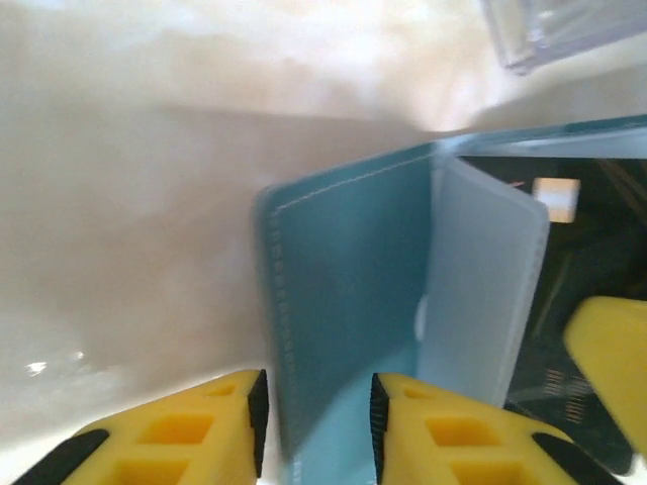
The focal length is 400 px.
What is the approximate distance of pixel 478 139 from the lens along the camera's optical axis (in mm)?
112

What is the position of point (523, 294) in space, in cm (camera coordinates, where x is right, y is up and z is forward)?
(4.5, -1.1, 8.6)

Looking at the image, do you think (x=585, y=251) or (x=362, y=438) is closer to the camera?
(x=585, y=251)

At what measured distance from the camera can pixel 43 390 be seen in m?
0.092

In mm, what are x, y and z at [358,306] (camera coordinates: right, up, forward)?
(11, -16, 103)

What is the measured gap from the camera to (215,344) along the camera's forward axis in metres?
0.104

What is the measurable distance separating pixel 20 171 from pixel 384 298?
88 mm

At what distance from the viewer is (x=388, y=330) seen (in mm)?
112

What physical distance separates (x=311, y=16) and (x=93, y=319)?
8.7 centimetres

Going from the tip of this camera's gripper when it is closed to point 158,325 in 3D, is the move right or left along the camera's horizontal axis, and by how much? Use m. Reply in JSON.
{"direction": "left", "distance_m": 0.040}

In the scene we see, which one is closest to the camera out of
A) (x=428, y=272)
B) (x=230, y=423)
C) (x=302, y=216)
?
(x=230, y=423)

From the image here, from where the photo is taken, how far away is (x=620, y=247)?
0.095 meters

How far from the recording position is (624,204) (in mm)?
92

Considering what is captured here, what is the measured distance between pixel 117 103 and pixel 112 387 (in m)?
0.067

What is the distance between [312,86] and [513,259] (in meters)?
0.061

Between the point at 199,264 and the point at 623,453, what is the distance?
12.1 cm

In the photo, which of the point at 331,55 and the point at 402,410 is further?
the point at 331,55

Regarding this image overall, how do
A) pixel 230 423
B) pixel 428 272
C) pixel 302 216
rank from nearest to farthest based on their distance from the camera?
pixel 230 423 < pixel 302 216 < pixel 428 272

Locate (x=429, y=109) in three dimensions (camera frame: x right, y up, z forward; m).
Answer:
(0.030, 0.037, 0.107)

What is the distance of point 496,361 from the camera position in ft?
0.306

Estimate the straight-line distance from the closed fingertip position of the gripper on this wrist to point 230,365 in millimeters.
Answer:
27

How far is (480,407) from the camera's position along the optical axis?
7.1cm

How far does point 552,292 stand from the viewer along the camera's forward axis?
10.2 cm

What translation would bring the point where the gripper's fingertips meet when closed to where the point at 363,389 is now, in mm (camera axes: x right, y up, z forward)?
(12, -6, 19)

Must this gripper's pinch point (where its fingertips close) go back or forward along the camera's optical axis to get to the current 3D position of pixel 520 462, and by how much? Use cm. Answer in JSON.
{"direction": "back", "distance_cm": 3.8}

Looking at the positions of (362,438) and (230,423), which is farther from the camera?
(362,438)

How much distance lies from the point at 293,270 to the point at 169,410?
37 millimetres
